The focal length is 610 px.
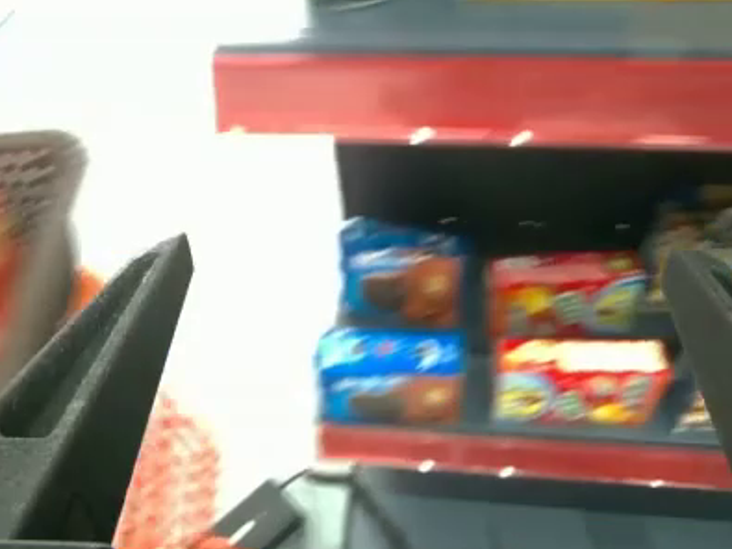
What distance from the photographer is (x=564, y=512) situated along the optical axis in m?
0.948

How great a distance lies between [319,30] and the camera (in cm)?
32.4

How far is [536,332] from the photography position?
2.090 feet

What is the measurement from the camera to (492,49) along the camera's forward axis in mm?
306

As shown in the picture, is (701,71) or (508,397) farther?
(508,397)

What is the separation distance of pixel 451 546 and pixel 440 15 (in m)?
0.828

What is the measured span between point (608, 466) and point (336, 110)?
0.481 metres

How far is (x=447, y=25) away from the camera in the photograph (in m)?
0.324

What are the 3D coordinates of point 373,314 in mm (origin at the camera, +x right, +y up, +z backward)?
(9, -44, -669)

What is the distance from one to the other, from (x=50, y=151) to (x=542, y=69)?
0.282m

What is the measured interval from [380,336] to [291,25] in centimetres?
32.1

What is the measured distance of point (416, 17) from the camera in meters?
0.330

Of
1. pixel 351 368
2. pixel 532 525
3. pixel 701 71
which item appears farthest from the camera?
pixel 532 525

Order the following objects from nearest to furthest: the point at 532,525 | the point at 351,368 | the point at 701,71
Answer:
the point at 701,71 → the point at 351,368 → the point at 532,525

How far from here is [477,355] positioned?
2.114 ft

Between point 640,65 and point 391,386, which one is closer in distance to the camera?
point 640,65

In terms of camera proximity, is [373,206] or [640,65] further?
[373,206]

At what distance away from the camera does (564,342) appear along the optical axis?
57.5cm

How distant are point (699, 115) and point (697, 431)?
40.6cm

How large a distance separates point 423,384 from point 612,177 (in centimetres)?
29.6

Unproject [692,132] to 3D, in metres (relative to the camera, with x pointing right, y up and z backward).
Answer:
(0.166, 0.072, -0.305)

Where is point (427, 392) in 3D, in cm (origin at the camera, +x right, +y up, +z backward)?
(5.9, -11.2, -57.4)

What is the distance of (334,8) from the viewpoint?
341mm
